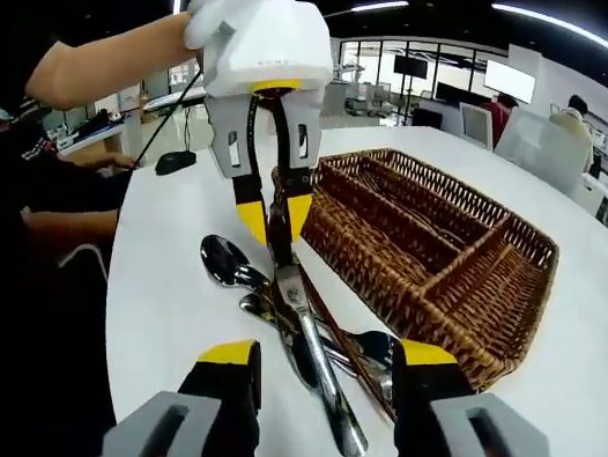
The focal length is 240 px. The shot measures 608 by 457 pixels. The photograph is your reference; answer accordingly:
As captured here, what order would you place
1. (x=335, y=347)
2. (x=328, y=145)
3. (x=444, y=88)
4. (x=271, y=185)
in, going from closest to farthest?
1. (x=335, y=347)
2. (x=271, y=185)
3. (x=328, y=145)
4. (x=444, y=88)

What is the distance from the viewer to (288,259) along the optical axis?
195 mm

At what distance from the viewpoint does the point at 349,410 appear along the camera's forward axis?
0.408ft

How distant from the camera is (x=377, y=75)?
4793 mm

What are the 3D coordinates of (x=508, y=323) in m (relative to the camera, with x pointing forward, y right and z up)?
(0.169, 0.204, -0.096)

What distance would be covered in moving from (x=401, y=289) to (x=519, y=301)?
0.18 m

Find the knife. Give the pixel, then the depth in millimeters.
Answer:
(311, 347), 151 millimeters

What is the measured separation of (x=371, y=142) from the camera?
62.3cm

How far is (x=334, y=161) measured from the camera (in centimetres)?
38.1

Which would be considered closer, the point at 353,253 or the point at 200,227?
the point at 353,253

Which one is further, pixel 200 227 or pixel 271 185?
pixel 271 185

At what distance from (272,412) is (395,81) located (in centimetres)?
596.0

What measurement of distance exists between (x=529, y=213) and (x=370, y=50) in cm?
618.1

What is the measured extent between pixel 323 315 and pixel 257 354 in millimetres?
108

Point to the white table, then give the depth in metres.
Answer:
[182,253], 0.263 metres

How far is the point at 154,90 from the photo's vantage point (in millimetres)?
4045

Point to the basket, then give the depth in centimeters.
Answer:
(437,253), 22.2 centimeters

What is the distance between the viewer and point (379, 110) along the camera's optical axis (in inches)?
180.46

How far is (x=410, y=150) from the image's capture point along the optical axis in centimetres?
59.4

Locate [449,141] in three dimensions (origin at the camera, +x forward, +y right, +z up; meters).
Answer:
(0.770, 0.544, 0.336)
